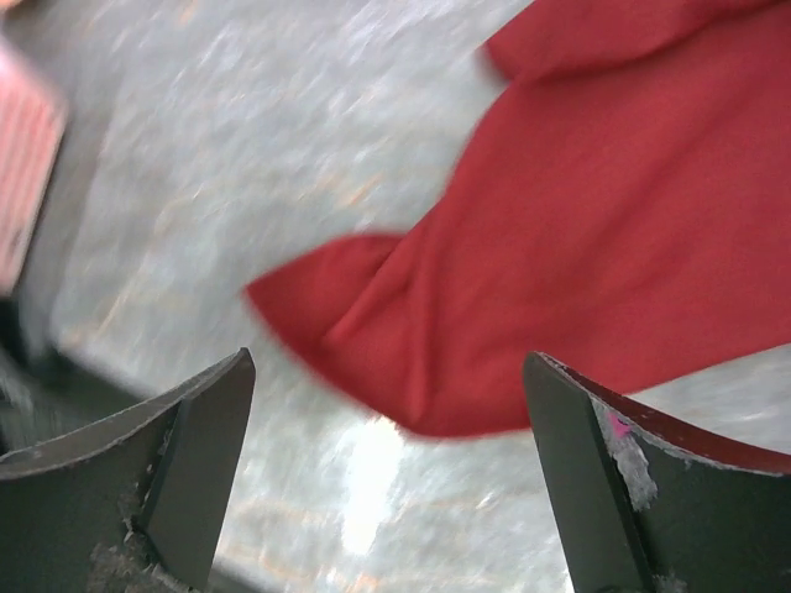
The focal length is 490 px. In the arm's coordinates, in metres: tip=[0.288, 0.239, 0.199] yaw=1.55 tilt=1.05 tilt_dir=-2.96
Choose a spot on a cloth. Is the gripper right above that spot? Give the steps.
Cloth: at (606, 234)
Spot straight below the gripper: (481, 368)
Error right in the picture ≈ 0.081 m
Error up in the picture ≈ 0.083 m
Picture right, in the arm's axes = (cos(yaw), sin(yaw)) = (cos(1.55), sin(1.55)) = (0.021, 1.000)
Picture up, in the arm's axes = (-sin(yaw), cos(yaw)) = (-1.000, 0.021)
Move = error right · picture right + error up · picture up = 0.081 · (0.021, 1.000) + 0.083 · (-1.000, 0.021) = (-0.081, 0.083) m
Target = tip + move = (0.288, 0.239) + (-0.081, 0.083) = (0.207, 0.322) m
Length of the move = √((-0.081)² + 0.083²) = 0.116 m
Lined up (within 0.02 m)? 0.116 ≥ 0.02, so no
